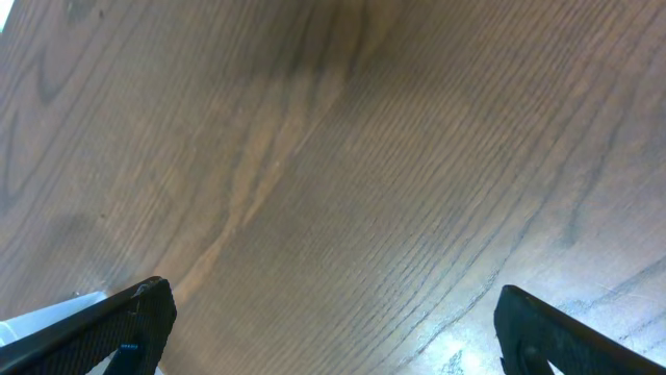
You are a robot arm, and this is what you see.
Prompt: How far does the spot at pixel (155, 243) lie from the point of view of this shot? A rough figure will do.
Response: 316 millimeters

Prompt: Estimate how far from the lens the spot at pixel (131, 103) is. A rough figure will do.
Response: 312 millimeters

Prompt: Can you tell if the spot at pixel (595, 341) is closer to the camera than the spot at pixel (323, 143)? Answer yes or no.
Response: yes

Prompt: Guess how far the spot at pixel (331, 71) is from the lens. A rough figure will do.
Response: 249 millimeters

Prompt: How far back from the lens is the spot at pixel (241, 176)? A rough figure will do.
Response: 280 millimeters

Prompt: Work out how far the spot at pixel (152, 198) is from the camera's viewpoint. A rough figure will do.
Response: 313 millimeters

